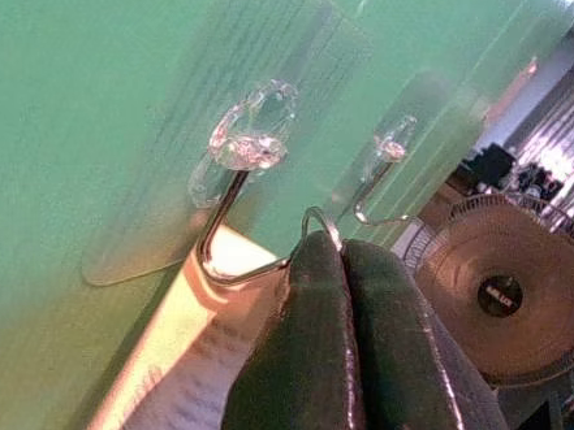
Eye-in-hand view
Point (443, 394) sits 2.4 inches from the camera.
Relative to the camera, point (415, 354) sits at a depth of 2.6 inches.
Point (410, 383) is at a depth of 2.5 inches.
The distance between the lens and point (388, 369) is 2.6 inches.
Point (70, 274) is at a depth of 3.8 inches.
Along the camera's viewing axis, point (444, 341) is 2.7 inches out.
